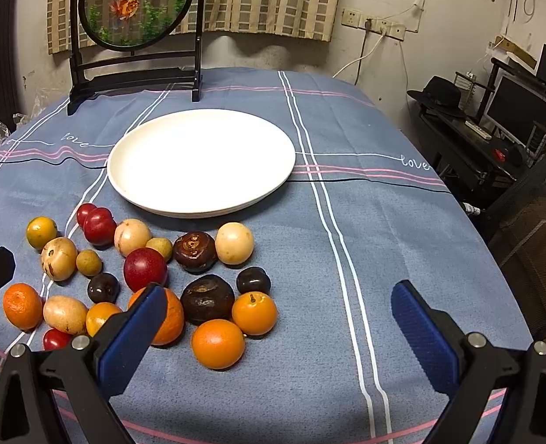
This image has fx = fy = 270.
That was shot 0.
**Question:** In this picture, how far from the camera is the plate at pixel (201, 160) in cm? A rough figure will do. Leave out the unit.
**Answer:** 37

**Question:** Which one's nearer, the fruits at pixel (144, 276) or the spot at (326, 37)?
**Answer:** fruits at pixel (144, 276)

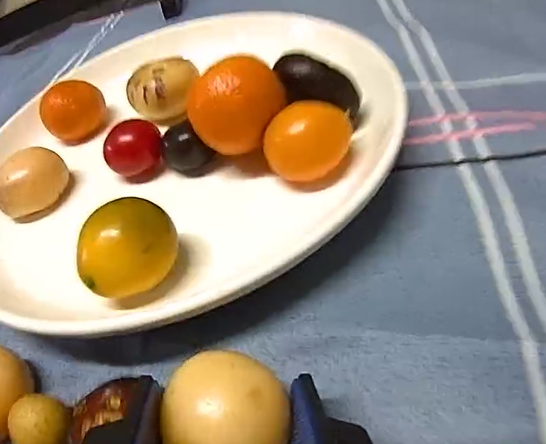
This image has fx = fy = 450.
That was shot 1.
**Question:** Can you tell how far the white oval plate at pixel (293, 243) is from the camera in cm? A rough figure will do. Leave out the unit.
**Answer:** 14

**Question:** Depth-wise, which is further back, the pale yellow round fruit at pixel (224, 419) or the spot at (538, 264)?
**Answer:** spot at (538, 264)

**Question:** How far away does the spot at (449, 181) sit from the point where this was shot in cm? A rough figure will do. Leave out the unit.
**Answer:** 19

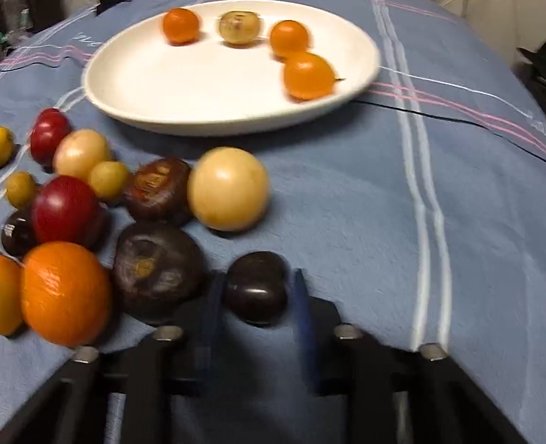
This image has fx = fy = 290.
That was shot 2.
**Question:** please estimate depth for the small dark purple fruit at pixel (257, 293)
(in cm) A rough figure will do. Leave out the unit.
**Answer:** 11

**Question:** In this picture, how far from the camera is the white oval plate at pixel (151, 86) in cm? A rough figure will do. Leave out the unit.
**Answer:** 21

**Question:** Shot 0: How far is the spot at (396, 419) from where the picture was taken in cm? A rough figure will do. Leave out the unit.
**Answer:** 15

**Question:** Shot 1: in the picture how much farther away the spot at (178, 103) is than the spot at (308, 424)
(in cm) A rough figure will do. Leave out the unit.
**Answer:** 16

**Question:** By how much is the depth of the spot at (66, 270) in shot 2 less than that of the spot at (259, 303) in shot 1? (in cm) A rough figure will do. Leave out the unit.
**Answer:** 8

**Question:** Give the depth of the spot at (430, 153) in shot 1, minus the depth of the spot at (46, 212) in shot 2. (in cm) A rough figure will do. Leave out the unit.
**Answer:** 10

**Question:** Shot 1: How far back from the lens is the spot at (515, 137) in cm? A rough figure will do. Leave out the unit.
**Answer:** 20

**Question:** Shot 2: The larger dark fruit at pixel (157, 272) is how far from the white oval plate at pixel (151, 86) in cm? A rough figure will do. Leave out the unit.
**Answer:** 18

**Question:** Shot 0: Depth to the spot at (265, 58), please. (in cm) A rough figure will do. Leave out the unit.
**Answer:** 109

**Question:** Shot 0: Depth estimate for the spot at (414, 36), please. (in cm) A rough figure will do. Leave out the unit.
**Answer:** 99

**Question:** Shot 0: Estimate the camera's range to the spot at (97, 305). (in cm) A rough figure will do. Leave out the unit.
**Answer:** 17

